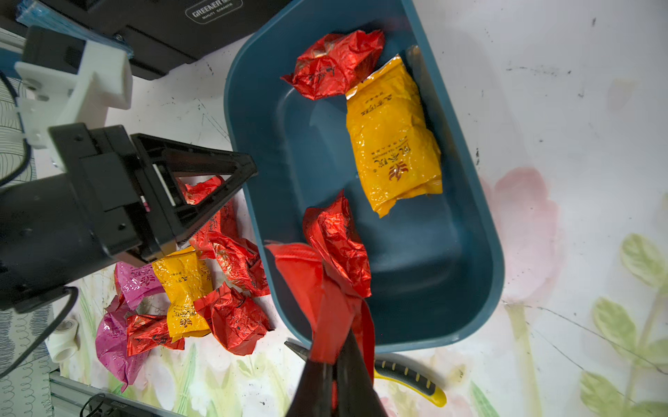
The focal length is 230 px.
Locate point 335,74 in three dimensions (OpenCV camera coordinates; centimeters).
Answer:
(0.4, -9.8, 19.0)

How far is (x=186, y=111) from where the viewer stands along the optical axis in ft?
1.073

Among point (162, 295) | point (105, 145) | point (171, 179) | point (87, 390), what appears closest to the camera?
point (105, 145)

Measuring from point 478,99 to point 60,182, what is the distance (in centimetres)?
28.1

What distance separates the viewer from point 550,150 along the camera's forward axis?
6.73 inches

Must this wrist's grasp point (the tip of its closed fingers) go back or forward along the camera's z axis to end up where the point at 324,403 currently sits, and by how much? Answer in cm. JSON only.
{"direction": "back", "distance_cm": 3.5}

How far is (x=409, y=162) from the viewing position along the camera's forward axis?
0.550 feet

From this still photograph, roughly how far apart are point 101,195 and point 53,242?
0.111ft

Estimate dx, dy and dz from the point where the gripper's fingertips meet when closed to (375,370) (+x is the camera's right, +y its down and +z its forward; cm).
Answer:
(4.1, 9.3, 12.1)

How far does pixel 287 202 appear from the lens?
0.241m

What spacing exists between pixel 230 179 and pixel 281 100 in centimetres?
11.3

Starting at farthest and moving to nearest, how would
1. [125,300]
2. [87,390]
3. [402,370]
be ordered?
[87,390], [125,300], [402,370]

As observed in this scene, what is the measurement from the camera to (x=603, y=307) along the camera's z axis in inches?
6.37

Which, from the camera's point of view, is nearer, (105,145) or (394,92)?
(105,145)

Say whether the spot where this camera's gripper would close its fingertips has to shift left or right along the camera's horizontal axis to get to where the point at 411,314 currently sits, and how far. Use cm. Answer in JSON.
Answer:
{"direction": "right", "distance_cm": 6.3}

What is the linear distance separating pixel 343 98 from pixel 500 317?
223 millimetres

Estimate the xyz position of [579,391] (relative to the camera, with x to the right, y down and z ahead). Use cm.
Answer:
(18.0, 12.7, 16.9)

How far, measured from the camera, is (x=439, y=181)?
0.164 metres

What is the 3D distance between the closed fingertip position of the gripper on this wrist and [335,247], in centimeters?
10.4

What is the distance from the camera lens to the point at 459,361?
0.653 feet

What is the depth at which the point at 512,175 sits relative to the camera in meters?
0.180

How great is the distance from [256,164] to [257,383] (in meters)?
0.256

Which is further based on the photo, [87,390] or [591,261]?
[87,390]

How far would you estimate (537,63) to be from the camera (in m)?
0.172

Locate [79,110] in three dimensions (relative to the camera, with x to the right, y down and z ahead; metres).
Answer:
(-0.162, -0.056, 0.150)

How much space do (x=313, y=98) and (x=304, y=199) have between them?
95 millimetres
